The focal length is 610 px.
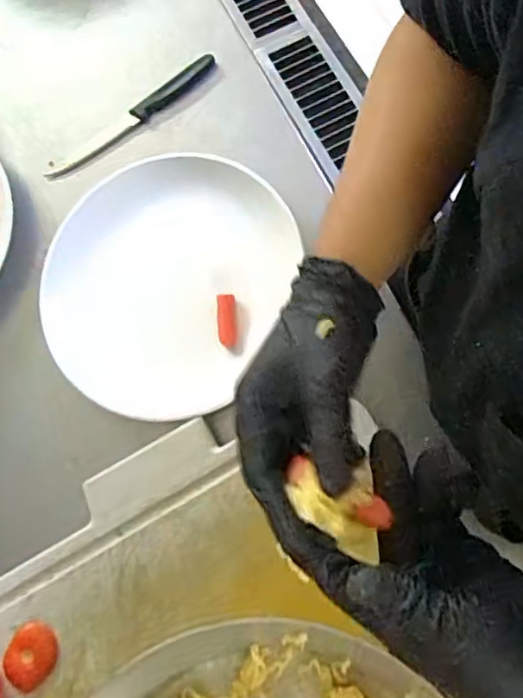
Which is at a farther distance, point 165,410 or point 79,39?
point 79,39

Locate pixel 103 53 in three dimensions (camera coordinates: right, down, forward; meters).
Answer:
(-0.176, -0.327, 0.611)

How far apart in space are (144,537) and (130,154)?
13.43 inches

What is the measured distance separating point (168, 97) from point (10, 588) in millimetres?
440

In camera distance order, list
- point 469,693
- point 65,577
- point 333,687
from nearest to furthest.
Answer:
point 469,693 → point 333,687 → point 65,577

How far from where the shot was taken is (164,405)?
53.9 cm

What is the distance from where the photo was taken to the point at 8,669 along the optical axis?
0.525 metres

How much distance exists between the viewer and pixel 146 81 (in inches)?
23.67

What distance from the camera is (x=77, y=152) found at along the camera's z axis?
0.605 meters

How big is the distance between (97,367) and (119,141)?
22.9cm

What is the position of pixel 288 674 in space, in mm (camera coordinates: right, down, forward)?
(21, 204, 495)

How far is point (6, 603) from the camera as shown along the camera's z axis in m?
0.532

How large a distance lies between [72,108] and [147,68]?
0.291ft

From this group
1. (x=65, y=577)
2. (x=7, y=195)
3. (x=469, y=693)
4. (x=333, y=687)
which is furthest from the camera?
(x=7, y=195)

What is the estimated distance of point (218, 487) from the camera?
0.524m

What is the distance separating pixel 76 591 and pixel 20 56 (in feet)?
1.694

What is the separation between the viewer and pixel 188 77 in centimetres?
59.2

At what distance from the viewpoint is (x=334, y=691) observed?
0.481 meters

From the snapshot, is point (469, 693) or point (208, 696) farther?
point (208, 696)

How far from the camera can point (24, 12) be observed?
63.9 cm

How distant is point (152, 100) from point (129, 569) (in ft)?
1.366

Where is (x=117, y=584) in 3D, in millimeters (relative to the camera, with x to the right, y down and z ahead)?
(-105, 157, 529)

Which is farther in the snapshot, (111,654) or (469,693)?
(111,654)
